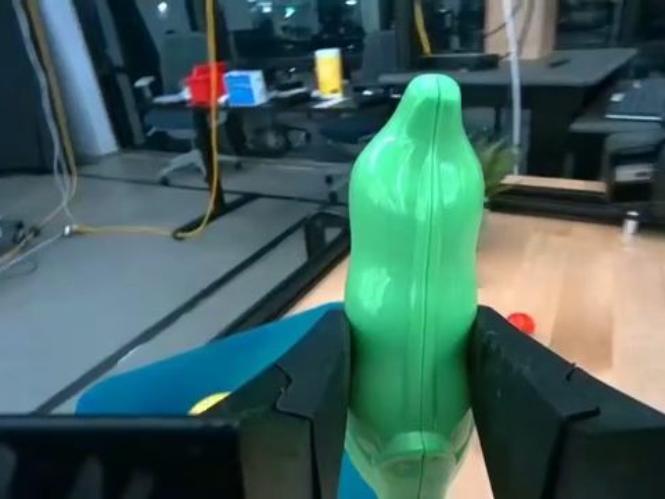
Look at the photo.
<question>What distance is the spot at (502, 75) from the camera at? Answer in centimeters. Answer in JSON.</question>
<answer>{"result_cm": 88.7}</answer>
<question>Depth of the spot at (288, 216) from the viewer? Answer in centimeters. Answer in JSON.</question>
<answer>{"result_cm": 289.4}</answer>
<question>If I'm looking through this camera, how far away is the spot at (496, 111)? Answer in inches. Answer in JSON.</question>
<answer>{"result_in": 34.8}</answer>
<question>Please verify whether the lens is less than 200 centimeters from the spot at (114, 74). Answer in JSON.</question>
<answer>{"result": false}</answer>
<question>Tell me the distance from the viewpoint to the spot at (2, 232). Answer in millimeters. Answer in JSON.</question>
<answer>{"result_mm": 2852}</answer>
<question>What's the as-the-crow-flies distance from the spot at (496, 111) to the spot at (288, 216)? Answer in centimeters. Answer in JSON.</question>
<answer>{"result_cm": 210.1}</answer>
